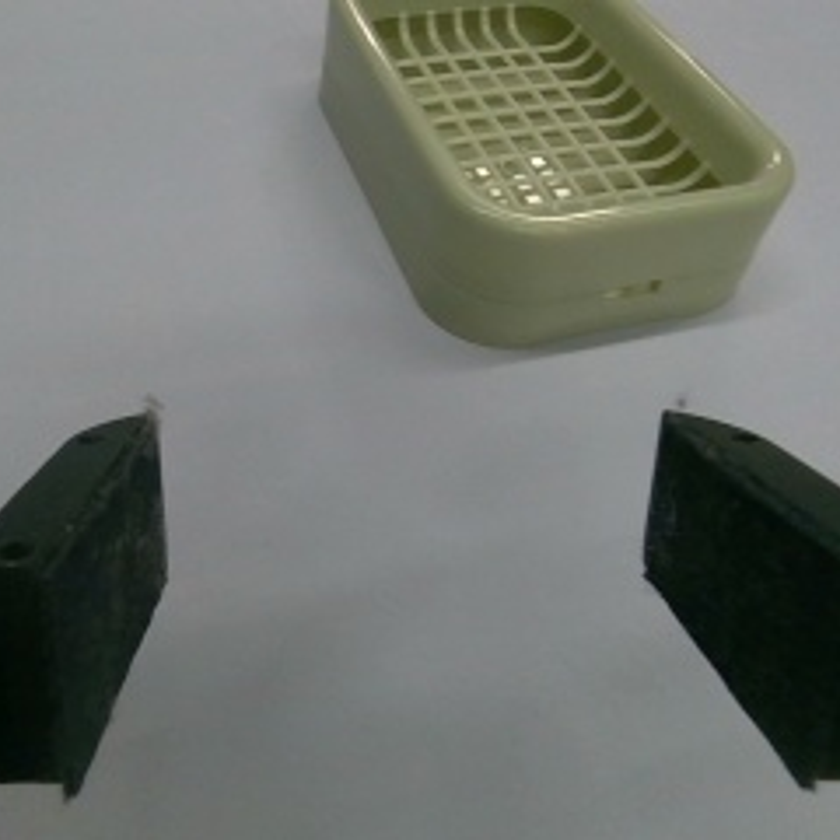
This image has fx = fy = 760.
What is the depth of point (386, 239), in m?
0.191
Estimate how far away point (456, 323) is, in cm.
17.2
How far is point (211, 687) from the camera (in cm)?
12.3
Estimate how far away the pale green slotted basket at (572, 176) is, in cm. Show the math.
Real size: about 10.0 cm
Opposite edges: (358, 173), (792, 173)
Apparent size = 792 - 358 = 434 px
Distance from the camera = focal length * real size / apparent size = 760 * 10.0 / 434 = 17.5 cm
